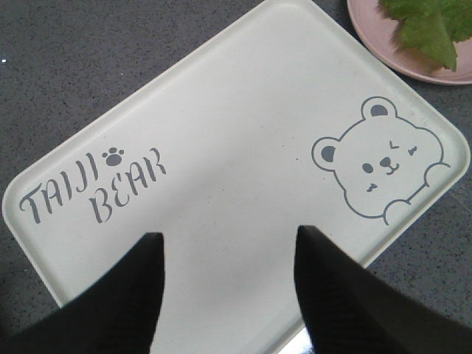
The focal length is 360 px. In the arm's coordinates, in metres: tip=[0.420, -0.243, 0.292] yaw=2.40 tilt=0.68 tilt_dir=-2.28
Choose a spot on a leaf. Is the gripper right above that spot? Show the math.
Leaf: at (433, 23)
Spot straight below the gripper: (227, 267)
Offset right in the picture ≈ 0.209 m
Offset up in the picture ≈ 0.241 m
Picture right, in the arm's axes = (cos(yaw), sin(yaw)) = (cos(2.40), sin(2.40)) = (-0.737, 0.675)
Picture up, in the arm's axes = (-sin(yaw), cos(yaw)) = (-0.675, -0.737)
Move = offset right · picture right + offset up · picture up = 0.209 · (-0.737, 0.675) + 0.241 · (-0.675, -0.737) = (-0.317, -0.037) m
New position = tip + move = (0.420, -0.243) + (-0.317, -0.037) = (0.103, -0.280) m
Distance to move = √((-0.317)² + (-0.037)²) = 0.319 m
Lined up (within 0.02 m)? 0.319 ≥ 0.02, so no
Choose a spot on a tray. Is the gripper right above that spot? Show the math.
Tray: at (279, 128)
Spot straight below the gripper: (227, 267)
Offset right in the picture ≈ 0.051 m
Offset up in the picture ≈ 0.134 m
Picture right, in the arm's axes = (cos(yaw), sin(yaw)) = (cos(2.40), sin(2.40)) = (-0.737, 0.675)
Picture up, in the arm's axes = (-sin(yaw), cos(yaw)) = (-0.675, -0.737)
Move = offset right · picture right + offset up · picture up = 0.051 · (-0.737, 0.675) + 0.134 · (-0.675, -0.737) = (-0.128, -0.064) m
New position = tip + move = (0.420, -0.243) + (-0.128, -0.064) = (0.292, -0.307) m
Distance to move = √((-0.128)² + (-0.064)²) = 0.143 m
Lined up (within 0.02 m)? 0.143 ≥ 0.02, so no
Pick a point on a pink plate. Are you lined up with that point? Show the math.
Pink plate: at (374, 27)
Spot straight below the gripper: (227, 267)
Offset right in the picture ≈ 0.155 m
Offset up in the picture ≈ 0.247 m
Picture right, in the arm's axes = (cos(yaw), sin(yaw)) = (cos(2.40), sin(2.40)) = (-0.737, 0.675)
Picture up, in the arm's axes = (-sin(yaw), cos(yaw)) = (-0.675, -0.737)
Move = offset right · picture right + offset up · picture up = 0.155 · (-0.737, 0.675) + 0.247 · (-0.675, -0.737) = (-0.281, -0.077) m
New position = tip + move = (0.420, -0.243) + (-0.281, -0.077) = (0.139, -0.320) m
Distance to move = √((-0.281)² + (-0.077)²) = 0.291 m
Lined up (within 0.02 m)? 0.291 ≥ 0.02, so no
